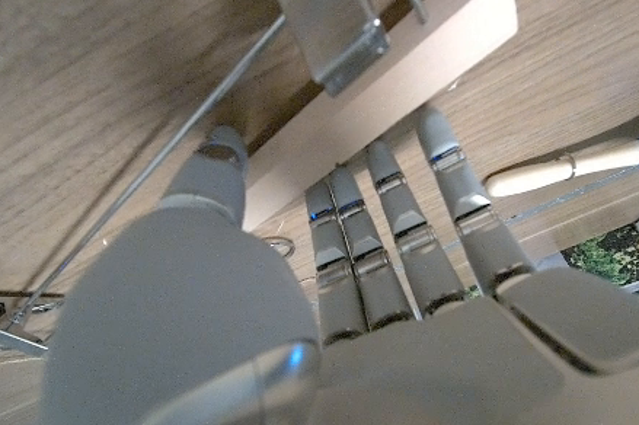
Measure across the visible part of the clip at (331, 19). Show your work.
Actual span ≈ 1.9 cm
Edge pixels: (294, 36), (372, 2)
Span in the image = √((372 - 294)² + (36 - 2)²) = 85 px
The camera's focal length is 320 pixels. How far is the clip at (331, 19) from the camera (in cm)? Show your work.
Distance from the camera = focal length × actual span / span in the image = 320 × 1.9 / 85 = 7.2 cm
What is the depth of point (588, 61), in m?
0.171
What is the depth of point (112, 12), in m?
0.092
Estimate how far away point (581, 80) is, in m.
0.182
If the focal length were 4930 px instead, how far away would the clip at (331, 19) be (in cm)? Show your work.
Distance from the camera = focal length × actual span / span in the image = 4930 × 1.9 / 85 = 110.2 cm
